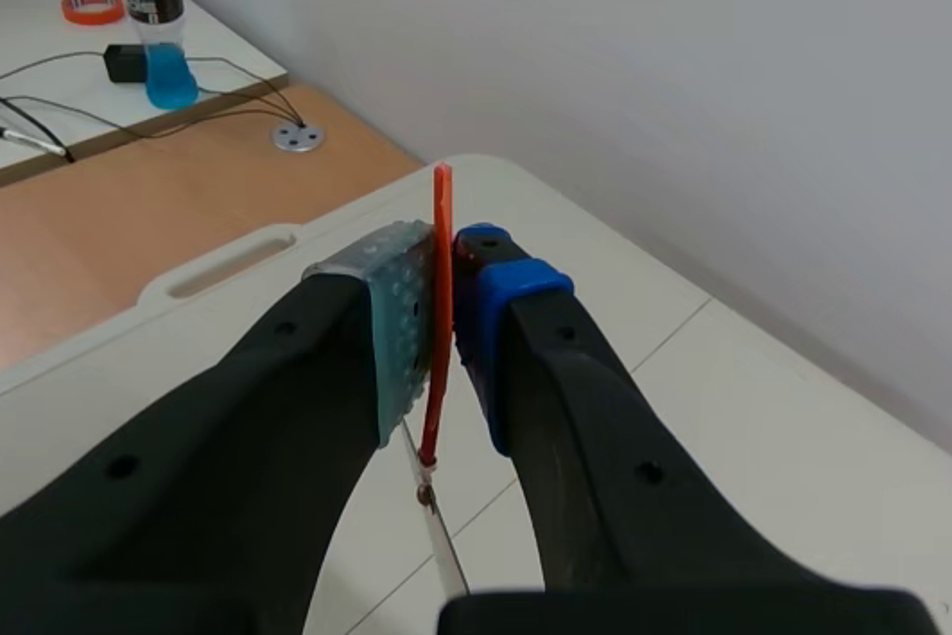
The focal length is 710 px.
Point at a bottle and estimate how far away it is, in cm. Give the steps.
Pixel: (155, 0)
Opposite edges: (138, 30), (183, 20)
Size in pixels = √((183 − 138)² + (30 − 20)²) = 46 px
True size ≈ 6.0 cm
Depth = focal length × true size / size in pixels = 710 × 6.0 / 46 = 92.6 cm
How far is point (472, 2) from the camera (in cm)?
79.8
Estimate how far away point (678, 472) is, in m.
0.066
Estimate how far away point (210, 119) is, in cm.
100.2
